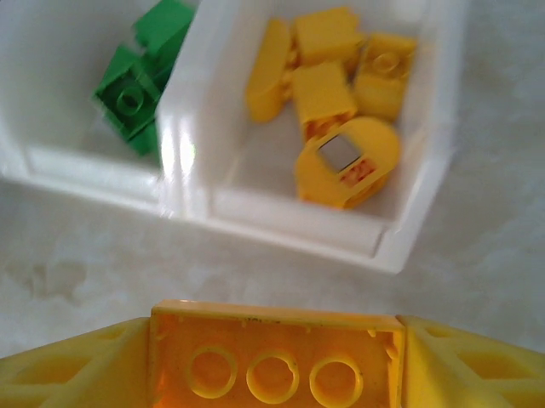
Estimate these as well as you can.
The actual distance between the little grey sticker at (339, 155) and the surface at (233, 105) is close to 67 mm.
In this photo, of the surface at (329, 369) and the surface at (306, 224), the one closer to the camera is the surface at (329, 369).
Looking at the surface at (18, 254) and the little grey sticker at (339, 155), what sits nearer the lens is the little grey sticker at (339, 155).
Out of the surface at (133, 396) and the surface at (233, 105), the one further from the camera is the surface at (233, 105).
The estimated depth of the surface at (314, 164) from the camera is 188 mm.
In this image, the depth of the surface at (397, 78) is roughly 211 mm.
A straight line from the surface at (397, 78) to the surface at (314, 164) would be 83 mm long.
